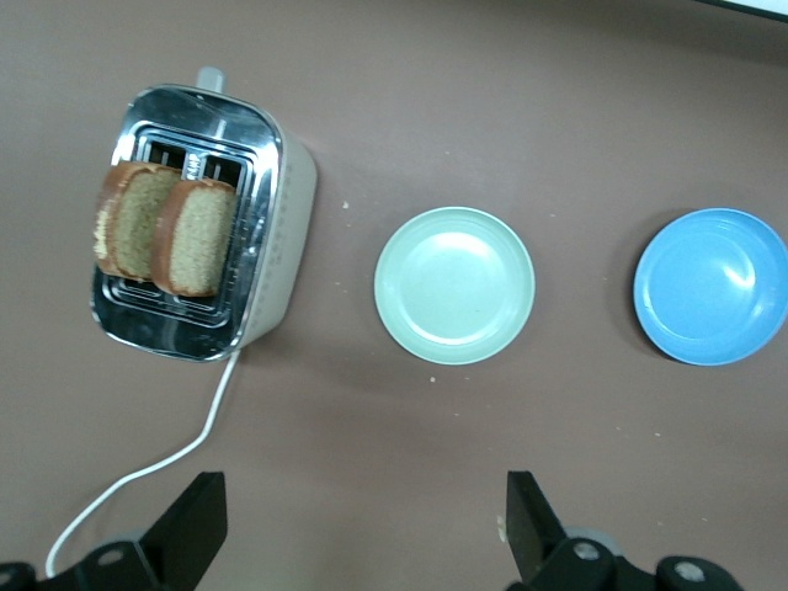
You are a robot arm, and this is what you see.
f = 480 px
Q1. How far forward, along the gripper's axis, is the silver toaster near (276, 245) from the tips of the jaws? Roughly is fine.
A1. About 32 cm along the axis.

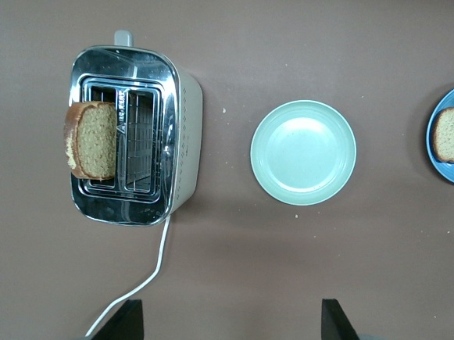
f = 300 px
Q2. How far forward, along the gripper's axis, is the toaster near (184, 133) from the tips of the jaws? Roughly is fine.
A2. About 30 cm along the axis.

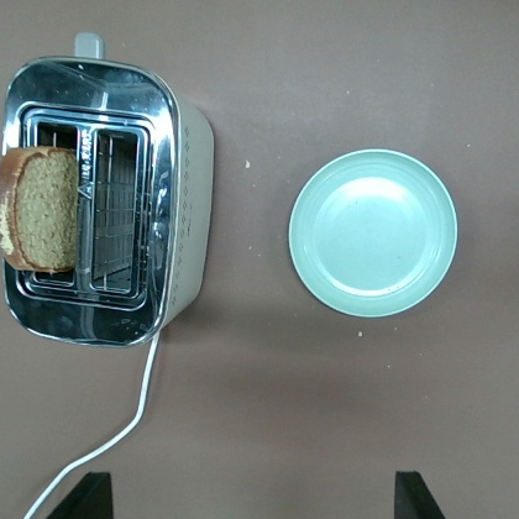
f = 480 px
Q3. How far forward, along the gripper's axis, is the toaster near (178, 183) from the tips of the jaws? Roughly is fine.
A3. About 27 cm along the axis.

